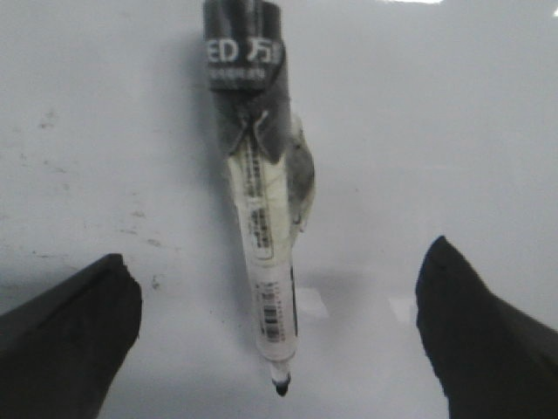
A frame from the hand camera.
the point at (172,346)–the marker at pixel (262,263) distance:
68 mm.
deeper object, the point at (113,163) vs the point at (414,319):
The point at (414,319).
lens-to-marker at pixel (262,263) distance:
132 mm.
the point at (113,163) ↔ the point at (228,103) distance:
56 mm.
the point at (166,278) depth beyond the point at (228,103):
52 mm.
